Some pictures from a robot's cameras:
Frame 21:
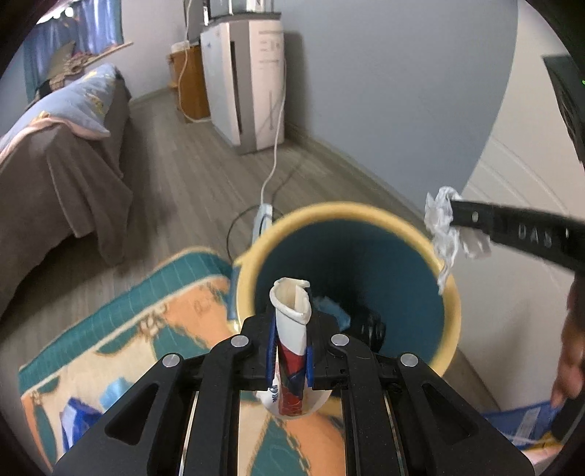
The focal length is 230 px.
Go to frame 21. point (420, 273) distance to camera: 10.7 in.
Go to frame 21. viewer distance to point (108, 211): 19.8 in.
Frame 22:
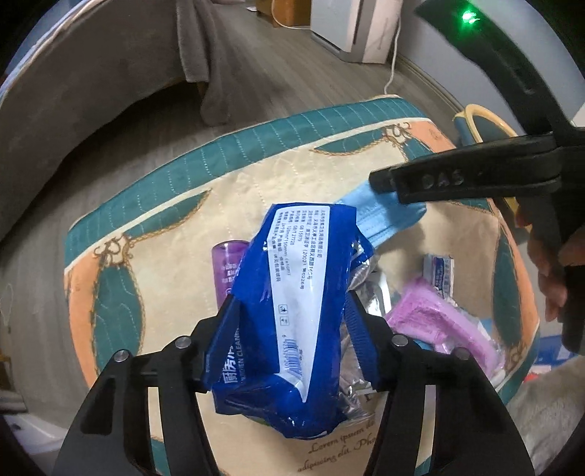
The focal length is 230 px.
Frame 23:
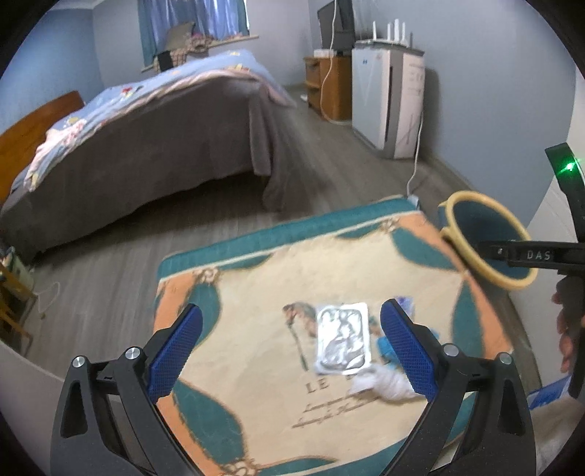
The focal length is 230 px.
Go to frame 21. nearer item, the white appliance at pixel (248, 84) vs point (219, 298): Point (219, 298).
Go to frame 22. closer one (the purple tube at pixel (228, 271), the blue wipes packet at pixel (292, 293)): The blue wipes packet.
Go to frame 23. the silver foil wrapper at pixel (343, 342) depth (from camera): 10.0 in.
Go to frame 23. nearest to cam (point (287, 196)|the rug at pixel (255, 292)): The rug at pixel (255, 292).
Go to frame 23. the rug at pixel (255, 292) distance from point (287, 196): 23.2 in.
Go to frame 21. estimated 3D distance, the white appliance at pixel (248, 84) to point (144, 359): 33.2 in.
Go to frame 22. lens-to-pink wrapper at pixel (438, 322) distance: 4.8 in.
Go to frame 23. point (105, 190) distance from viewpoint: 25.6 in.
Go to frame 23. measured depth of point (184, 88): 20.6 in.
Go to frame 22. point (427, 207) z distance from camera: 7.5 in.
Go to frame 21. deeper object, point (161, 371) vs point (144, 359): Point (144, 359).
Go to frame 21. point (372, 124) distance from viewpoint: 22.4 in.
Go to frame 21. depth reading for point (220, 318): 8.9 in.
